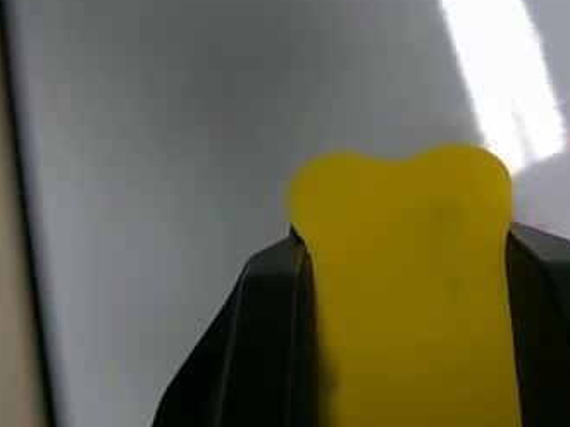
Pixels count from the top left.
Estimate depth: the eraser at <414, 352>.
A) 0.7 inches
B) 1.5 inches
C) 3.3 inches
C)
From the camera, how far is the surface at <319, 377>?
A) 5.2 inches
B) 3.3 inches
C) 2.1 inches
B)
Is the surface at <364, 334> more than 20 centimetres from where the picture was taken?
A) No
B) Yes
A)
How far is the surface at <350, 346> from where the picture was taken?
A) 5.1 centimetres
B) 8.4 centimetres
B)
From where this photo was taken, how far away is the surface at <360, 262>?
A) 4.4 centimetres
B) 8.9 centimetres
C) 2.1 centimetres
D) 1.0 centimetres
B)
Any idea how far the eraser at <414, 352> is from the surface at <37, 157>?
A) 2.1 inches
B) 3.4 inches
B)
